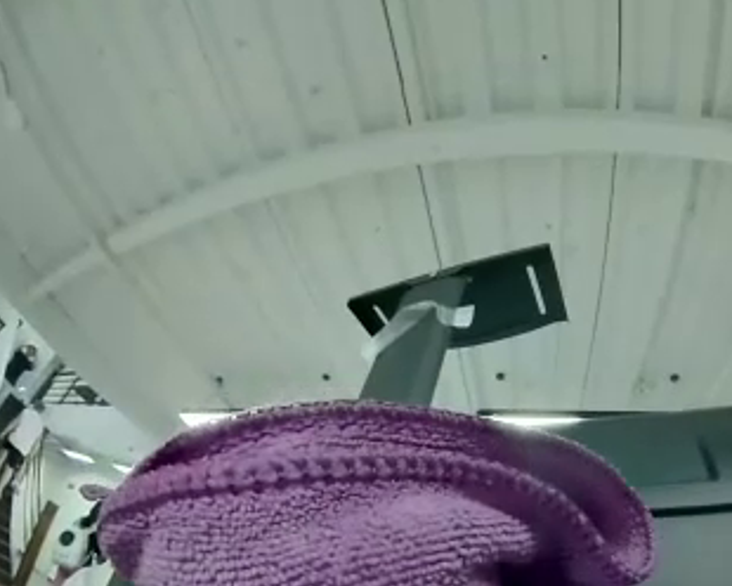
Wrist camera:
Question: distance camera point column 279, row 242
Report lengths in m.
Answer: 1.884

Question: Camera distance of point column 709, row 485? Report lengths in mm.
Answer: 161

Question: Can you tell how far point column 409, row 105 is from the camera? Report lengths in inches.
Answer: 52.3

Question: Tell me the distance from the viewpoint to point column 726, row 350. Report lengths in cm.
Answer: 123.5

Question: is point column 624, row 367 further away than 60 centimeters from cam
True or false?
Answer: True

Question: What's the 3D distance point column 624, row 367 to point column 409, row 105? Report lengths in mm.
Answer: 1611

